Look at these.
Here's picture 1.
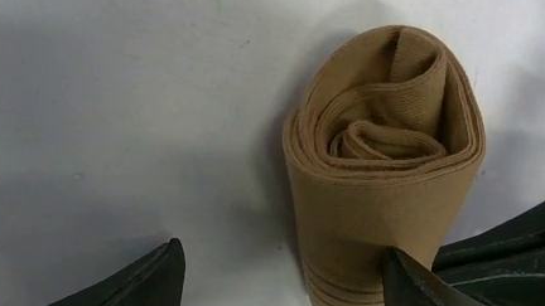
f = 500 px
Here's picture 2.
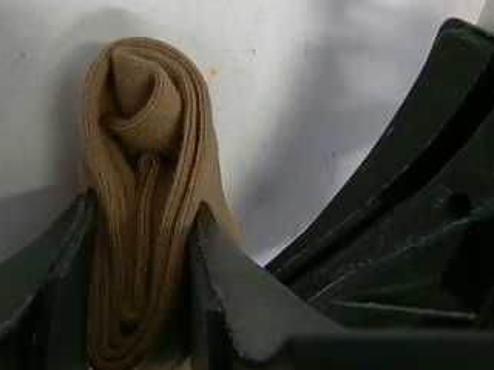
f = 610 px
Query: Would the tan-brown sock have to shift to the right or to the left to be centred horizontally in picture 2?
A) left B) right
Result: B
